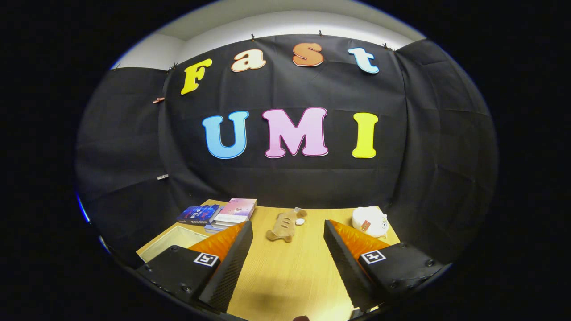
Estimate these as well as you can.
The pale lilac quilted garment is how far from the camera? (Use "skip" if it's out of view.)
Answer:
skip
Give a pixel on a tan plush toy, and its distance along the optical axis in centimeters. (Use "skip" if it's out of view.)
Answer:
column 283, row 226, 57.2 centimeters
